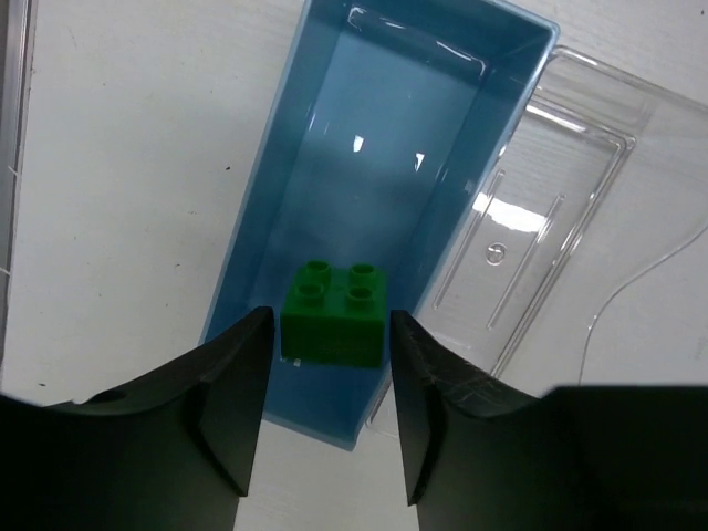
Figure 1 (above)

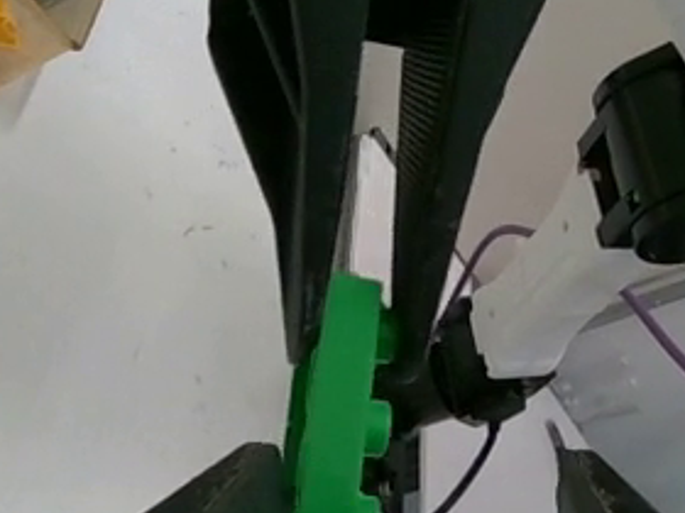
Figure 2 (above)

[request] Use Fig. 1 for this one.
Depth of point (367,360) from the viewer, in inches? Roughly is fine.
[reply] 5 inches.
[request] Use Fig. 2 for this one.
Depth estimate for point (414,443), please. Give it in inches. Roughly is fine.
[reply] 32 inches.
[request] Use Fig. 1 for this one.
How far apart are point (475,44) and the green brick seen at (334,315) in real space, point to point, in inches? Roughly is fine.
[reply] 5 inches.
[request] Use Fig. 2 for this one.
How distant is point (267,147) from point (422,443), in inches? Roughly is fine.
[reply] 26 inches.
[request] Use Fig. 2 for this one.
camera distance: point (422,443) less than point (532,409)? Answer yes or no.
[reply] Yes.
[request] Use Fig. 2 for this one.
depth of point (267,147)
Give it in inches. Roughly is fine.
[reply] 7 inches.
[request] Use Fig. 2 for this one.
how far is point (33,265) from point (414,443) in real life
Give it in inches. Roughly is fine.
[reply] 16 inches.
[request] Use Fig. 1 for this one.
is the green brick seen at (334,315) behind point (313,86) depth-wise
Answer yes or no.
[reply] No.
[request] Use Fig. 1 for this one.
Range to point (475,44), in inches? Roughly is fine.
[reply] 7 inches.
